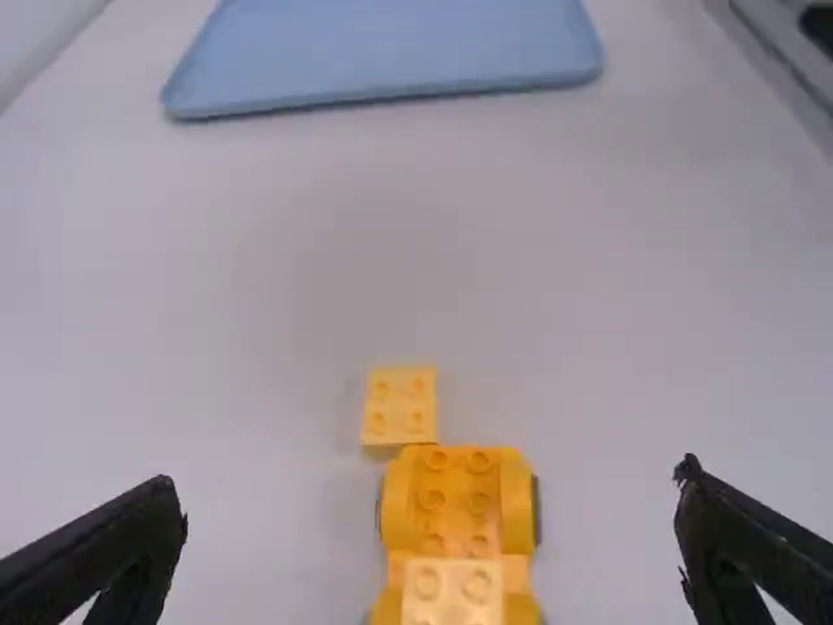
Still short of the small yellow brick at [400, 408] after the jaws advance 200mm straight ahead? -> No
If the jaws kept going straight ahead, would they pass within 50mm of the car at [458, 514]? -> No
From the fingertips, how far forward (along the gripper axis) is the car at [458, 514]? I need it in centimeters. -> 7.0cm
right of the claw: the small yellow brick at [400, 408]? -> No
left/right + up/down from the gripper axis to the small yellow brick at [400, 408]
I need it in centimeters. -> Left by 1.3cm, down by 6.3cm
